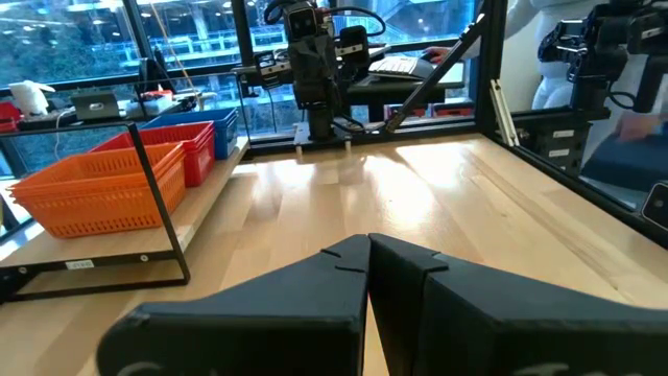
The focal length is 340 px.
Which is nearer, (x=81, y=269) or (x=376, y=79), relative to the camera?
(x=81, y=269)

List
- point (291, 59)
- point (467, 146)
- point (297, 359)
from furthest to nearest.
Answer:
point (467, 146), point (291, 59), point (297, 359)

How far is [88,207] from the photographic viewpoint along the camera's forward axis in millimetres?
388

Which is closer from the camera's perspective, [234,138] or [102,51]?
[234,138]

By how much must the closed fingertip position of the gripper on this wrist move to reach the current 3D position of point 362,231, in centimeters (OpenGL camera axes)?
(2.5, -3.5, -34.2)

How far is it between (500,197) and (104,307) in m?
0.53

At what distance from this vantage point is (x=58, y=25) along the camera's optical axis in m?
2.60

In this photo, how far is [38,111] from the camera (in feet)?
6.94

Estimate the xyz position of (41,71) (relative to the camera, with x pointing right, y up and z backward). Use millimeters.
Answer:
(-2351, 952, -2651)

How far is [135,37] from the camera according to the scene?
268.9 centimetres

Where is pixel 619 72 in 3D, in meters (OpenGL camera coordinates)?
(0.620, 0.259, -0.729)

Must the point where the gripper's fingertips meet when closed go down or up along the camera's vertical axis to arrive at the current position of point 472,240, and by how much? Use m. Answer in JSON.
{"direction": "down", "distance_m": 0.042}

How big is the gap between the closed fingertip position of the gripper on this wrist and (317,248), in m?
0.32

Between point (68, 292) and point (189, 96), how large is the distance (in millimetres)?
2115

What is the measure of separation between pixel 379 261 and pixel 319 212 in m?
0.43

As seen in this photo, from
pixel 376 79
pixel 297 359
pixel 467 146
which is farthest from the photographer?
pixel 376 79

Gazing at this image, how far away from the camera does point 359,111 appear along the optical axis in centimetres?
113.5

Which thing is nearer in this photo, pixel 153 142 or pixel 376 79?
pixel 153 142

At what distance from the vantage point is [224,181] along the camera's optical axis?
549 mm

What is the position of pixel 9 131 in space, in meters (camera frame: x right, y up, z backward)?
(-1.920, 0.353, -1.960)

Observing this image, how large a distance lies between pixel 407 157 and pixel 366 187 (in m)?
0.17

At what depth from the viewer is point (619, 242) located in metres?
0.38

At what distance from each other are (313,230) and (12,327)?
33.9 cm

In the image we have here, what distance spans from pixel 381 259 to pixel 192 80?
3259 millimetres

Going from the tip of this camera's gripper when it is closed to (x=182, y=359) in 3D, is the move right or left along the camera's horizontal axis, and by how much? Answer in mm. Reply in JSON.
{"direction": "left", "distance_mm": 27}

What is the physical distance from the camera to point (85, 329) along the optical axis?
33.3 cm

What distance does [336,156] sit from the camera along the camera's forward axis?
2.438 ft
